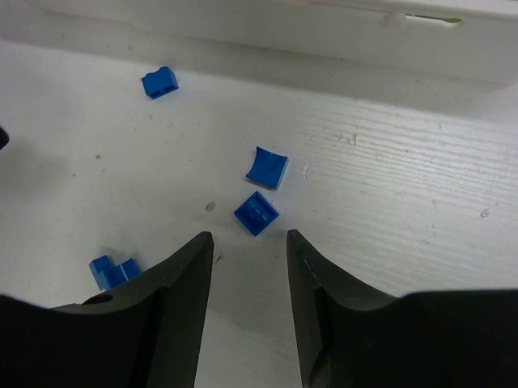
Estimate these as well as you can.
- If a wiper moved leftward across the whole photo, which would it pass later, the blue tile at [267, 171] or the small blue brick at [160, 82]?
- the small blue brick
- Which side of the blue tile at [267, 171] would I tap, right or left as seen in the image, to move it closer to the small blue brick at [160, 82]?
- right
